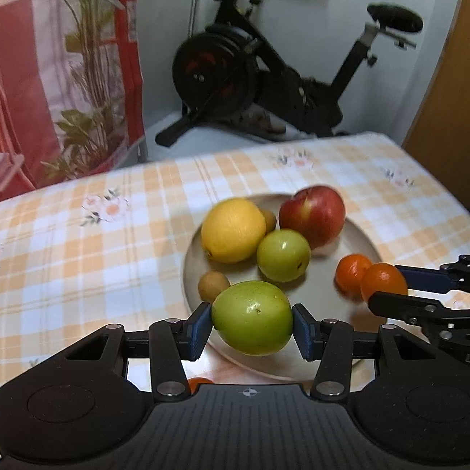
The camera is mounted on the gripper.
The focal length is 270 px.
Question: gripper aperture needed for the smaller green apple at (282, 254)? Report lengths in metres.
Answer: 0.048

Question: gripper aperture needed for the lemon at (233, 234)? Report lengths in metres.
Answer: 0.054

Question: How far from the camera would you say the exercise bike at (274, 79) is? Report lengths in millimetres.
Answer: 989

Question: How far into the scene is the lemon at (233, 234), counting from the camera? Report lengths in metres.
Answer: 0.231

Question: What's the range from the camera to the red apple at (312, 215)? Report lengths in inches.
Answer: 9.4

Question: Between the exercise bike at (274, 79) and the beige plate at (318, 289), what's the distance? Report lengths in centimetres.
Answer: 104.7

